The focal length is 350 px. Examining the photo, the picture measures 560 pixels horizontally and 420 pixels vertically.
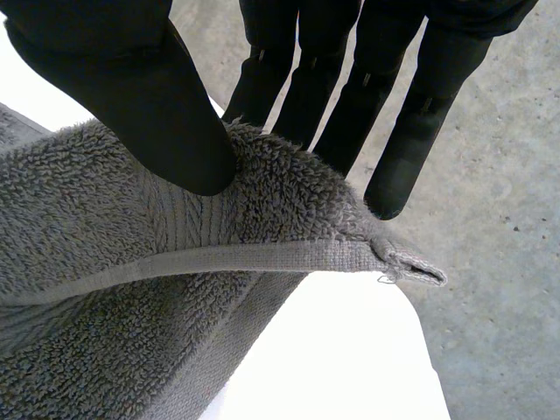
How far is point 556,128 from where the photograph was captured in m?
0.508

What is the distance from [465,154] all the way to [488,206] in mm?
95

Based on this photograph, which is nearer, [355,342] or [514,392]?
[355,342]

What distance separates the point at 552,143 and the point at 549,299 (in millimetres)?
261

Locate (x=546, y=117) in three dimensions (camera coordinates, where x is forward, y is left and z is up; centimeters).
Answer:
(50.7, -40.1, 13.3)

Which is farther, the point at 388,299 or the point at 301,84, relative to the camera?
the point at 388,299

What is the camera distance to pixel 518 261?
0.567 m

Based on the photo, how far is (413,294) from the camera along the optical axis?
62.7 cm

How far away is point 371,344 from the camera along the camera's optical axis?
378 mm

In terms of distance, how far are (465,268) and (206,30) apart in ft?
2.037

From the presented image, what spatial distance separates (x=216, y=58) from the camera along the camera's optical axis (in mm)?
628

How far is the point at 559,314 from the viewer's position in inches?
22.59

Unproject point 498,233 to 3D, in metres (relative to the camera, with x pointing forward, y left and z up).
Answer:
(0.563, -0.365, -0.043)

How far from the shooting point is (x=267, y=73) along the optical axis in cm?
13.0

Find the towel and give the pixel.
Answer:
(105, 262)

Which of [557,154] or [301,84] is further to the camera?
[557,154]

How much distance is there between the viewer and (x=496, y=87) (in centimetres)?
51.0

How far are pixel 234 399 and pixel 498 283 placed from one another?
0.558 m
